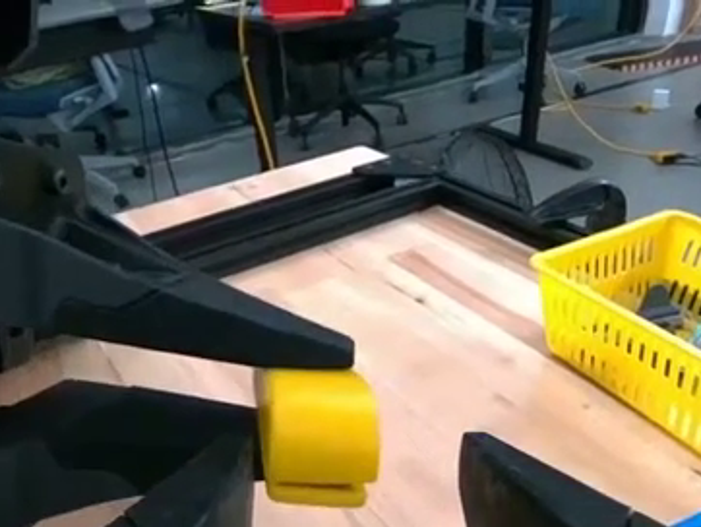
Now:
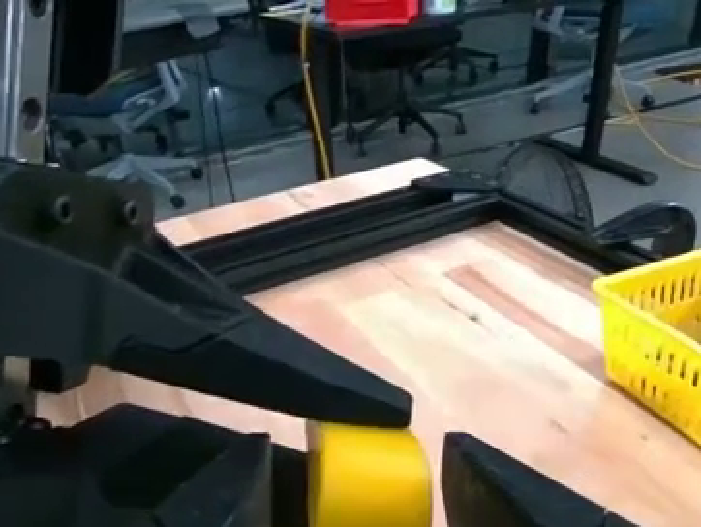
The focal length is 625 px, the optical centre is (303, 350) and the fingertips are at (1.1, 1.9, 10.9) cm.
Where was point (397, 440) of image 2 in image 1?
[342, 380]
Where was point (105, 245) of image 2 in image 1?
[37, 212]
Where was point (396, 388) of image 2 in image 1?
[336, 333]
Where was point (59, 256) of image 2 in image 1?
out of view
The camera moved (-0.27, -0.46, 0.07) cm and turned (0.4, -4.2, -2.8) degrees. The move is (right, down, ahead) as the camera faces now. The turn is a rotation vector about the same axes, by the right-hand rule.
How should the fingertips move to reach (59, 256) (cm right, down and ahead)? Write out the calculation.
Same point in image 1: out of view, so can't triangulate
Depth ≈ 10.0 cm
Right of the camera = (x - centre x) · depth / focal length = (59 - 303) · 10.0 / 625 = -3.9 cm
Down from the camera = (y - centre y) · depth / focal length = (256 - 350) · 10.0 / 625 = -1.5 cm
From the fingertips = (right, down, depth) - fingertips = (-3.9, -1.5, 10.0) - (1.1, 1.9, 10.9) = (-5.0, -3.4, -0.9) cm
Between the fingers? no
